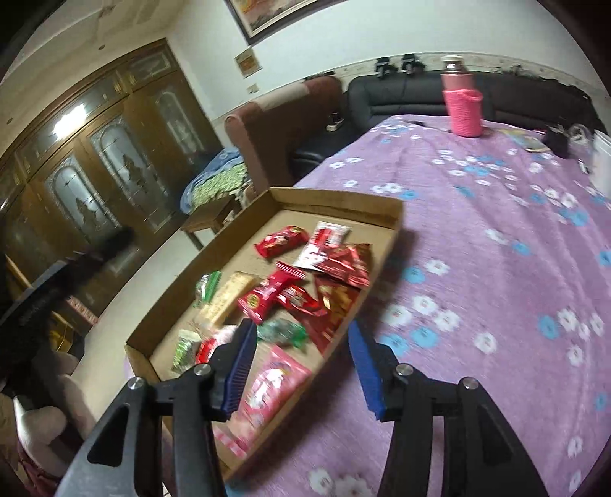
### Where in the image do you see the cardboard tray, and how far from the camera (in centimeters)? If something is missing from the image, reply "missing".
x=336, y=199, 27.7 centimeters

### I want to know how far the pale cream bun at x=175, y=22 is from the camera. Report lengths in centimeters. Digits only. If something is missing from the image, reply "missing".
missing

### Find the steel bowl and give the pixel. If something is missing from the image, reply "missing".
missing

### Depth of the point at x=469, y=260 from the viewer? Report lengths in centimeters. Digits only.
18.8

